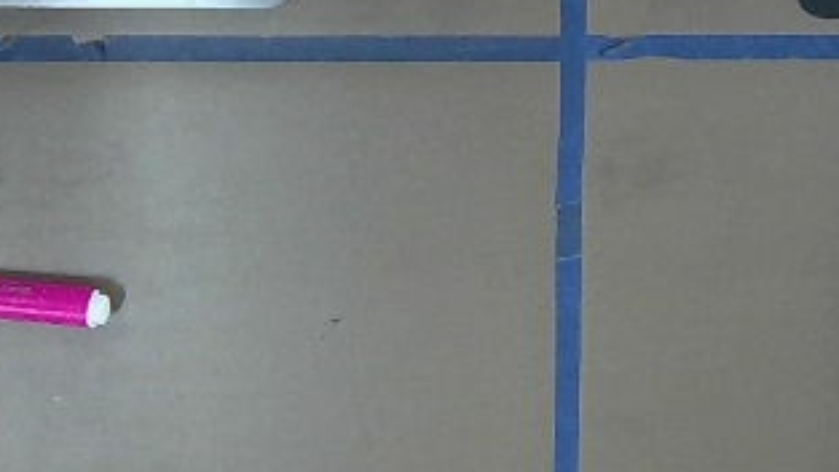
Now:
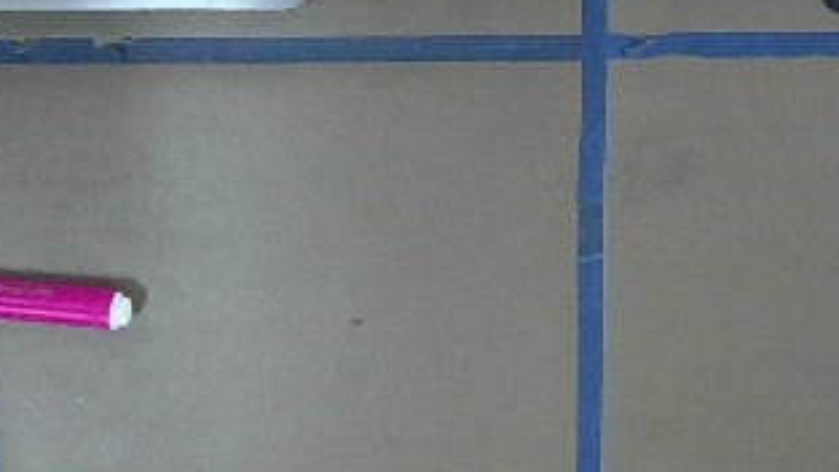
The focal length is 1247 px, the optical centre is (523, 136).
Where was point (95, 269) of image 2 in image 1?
[73, 267]
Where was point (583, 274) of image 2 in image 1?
[560, 275]
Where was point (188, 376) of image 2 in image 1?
[166, 375]
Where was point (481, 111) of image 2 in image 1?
[460, 111]
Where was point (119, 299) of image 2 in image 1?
[96, 296]
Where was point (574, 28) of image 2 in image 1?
[553, 29]
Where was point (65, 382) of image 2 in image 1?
[42, 380]
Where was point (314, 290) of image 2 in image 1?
[293, 290]
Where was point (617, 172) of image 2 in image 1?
[596, 173]
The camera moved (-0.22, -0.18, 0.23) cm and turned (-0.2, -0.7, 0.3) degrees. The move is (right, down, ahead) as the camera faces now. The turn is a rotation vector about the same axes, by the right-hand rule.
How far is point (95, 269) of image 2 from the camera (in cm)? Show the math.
In image 1: (73, 267)
Lens distortion: small
Corrected for the turn = (73, 267) rotated by (0.2, 0.7, -0.3) degrees = (91, 264)
Parallax in y = 264 − 269 = -5 px, too small to triangulate
Estimated depth ≈ 49.5 cm
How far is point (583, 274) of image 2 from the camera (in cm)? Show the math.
In image 1: (560, 275)
Lens distortion: small
Corrected for the turn = (560, 275) rotated by (0.2, 0.7, -0.3) degrees = (576, 270)
Parallax in x = 576 − 583 = -7 px, too small to triangulate
Estimated depth ≈ 50.1 cm
